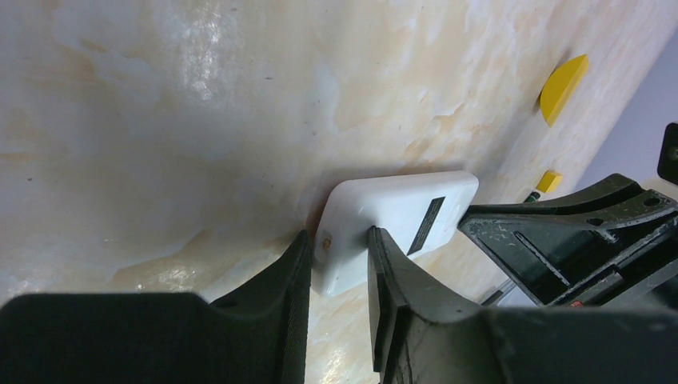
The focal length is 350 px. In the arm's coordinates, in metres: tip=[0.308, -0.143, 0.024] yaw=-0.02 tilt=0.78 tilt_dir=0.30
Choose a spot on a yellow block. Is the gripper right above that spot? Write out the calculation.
Yellow block: at (561, 84)
Going straight down, the gripper lands at: (344, 236)
Error right in the image ≈ 0.220 m
Error up in the image ≈ 0.015 m
Image right, in the arm's axes = (cos(yaw), sin(yaw)) = (cos(-0.02), sin(-0.02)) = (1.000, -0.020)
Image up, in the arm's axes = (-sin(yaw), cos(yaw)) = (0.020, 1.000)
Move = error right · image right + error up · image up = 0.220 · (1.000, -0.020) + 0.015 · (0.020, 1.000) = (0.220, 0.011) m
New position = tip + move = (0.308, -0.143) + (0.220, 0.011) = (0.528, -0.132) m
Length of the move = √(0.220² + 0.011²) = 0.220 m
Lined up (within 0.02 m)? 0.220 ≥ 0.02, so no
